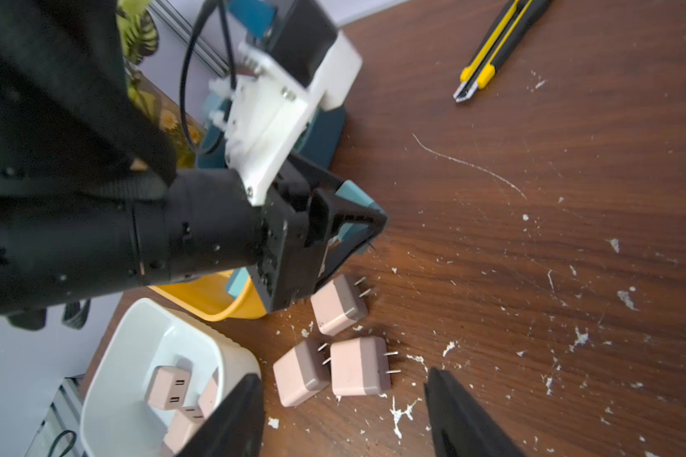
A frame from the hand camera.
**Question:** How wide is the loose pink plugs, so I know how far to open the claw?
**Answer:** Close to 2.0 inches.

**Question:** The loose pink plugs — depth?
**Answer:** The depth is 9.3 inches.

